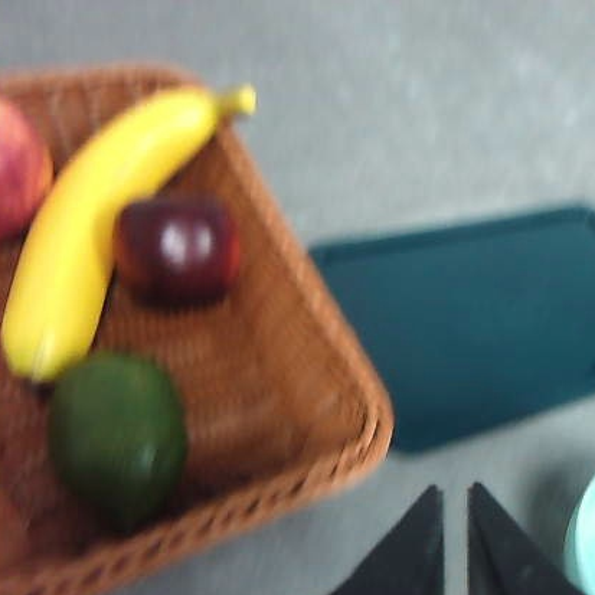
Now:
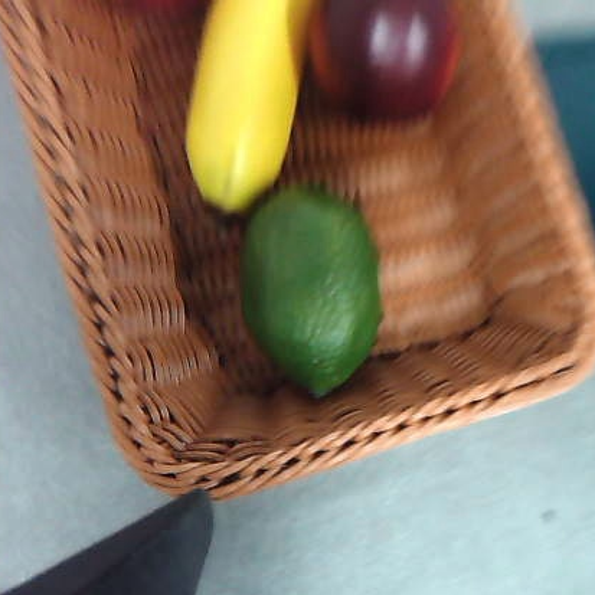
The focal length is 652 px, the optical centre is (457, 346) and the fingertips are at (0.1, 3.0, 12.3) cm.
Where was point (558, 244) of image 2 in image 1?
[340, 367]
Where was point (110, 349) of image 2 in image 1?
out of view
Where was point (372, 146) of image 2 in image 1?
[178, 329]
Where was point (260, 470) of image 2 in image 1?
[60, 584]
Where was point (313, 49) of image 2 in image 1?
[118, 257]
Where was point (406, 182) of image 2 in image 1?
[212, 353]
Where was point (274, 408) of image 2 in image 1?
[83, 554]
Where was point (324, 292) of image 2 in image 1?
[126, 422]
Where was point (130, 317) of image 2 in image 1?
out of view
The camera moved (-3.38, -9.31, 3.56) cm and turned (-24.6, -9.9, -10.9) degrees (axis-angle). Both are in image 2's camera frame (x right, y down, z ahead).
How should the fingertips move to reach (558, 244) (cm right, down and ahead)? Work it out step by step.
Same point in image 1: (340, 367)
Lens distortion: small
Without the rotation = (340, 367) rotated by (24.6, 9.9, 10.9) degrees = (476, 62)
Parallax in y = 62 - 244 = -182 px
Pixels from centre = 62 - 346 = -284 px
Depth = (focal length · move down - pixels from centre · move ahead) / parallax = (652 · (-9.31) - (-284) · 3.56) / (-182) = (-6070.12 - (-1011.04)) / (-182) = -5059.08 / (-182) = 27.8 cm
Right of the camera = (x - centre x) · depth / focal length = (558 - 457) · 27.8 / 652 = 4.3 cm
Down from the camera = (y - centre y) · depth / focal length = (244 - 346) · 27.8 / 652 = -4.3 cm
From the fingertips = (right, down, depth) - fingertips = (4.3, -4.3, 27.8) - (0.1, 3.0, 12.3) = (4.2, -7.3, 15.5) cm
If I closed now, would that point be between the fingertips? no
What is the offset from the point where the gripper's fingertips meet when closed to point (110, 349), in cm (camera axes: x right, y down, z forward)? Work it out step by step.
Same point in image 1: out of view, so can't triangulate
Depth ≈ 23.6 cm
Right of the camera = (x - centre x) · depth / focal length = (110 - 457) · 23.6 / 652 = -12.6 cm
Down from the camera = (y - centre y) · depth / focal length = (349 - 346) · 23.6 / 652 = 0.1 cm
From the fingertips = (right, down, depth) - fingertips = (-12.6, 0.1, 23.6) - (0.1, 3.0, 12.3) = (-12.7, -2.9, 11.3) cm
If I closed now, would that point be between the fingertips? no
